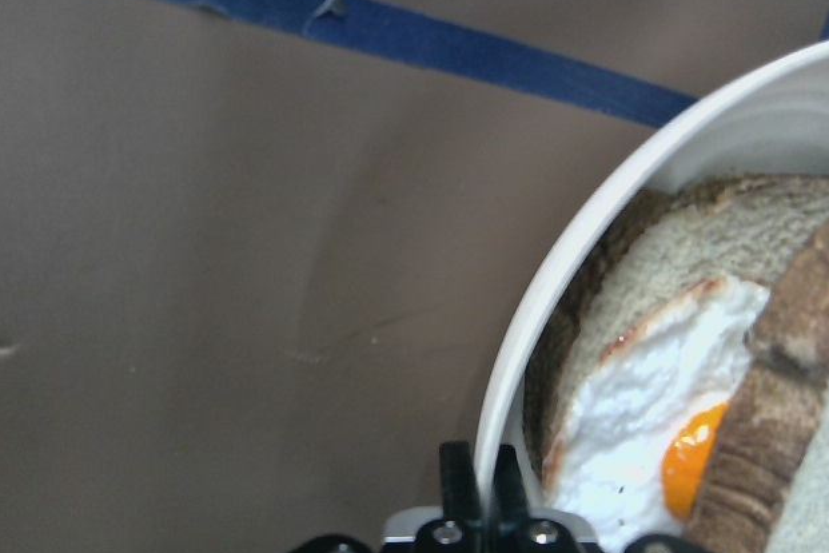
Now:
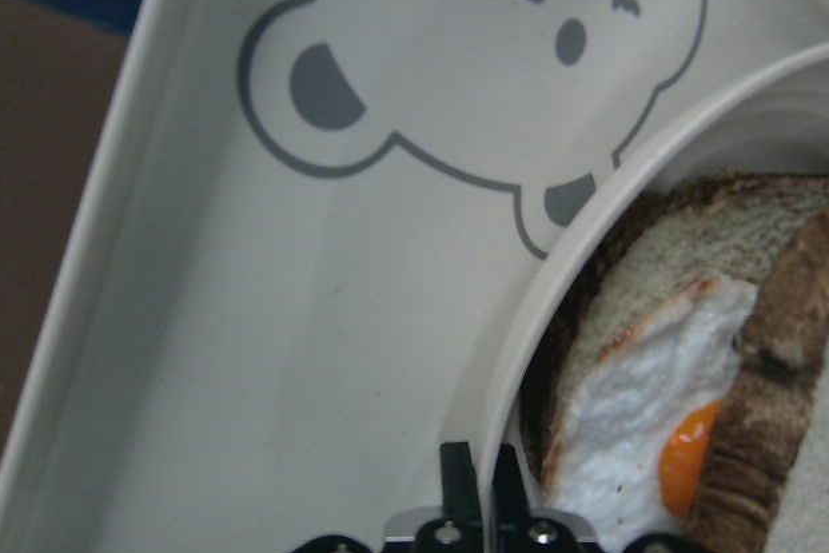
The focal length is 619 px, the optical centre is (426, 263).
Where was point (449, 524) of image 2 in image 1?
on the gripper
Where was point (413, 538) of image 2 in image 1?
on the gripper
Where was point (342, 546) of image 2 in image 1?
on the gripper
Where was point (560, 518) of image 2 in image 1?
on the gripper
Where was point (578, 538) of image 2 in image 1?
on the gripper
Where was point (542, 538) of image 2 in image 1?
on the gripper
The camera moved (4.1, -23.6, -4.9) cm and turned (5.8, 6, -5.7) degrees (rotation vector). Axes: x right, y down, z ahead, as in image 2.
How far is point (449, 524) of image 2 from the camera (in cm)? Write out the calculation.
In image 1: it moves with the camera, so can't triangulate
Depth by eye ~ 11.7 cm
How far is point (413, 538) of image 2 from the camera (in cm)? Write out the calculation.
In image 1: it moves with the camera, so can't triangulate
Depth by eye ~ 11.5 cm
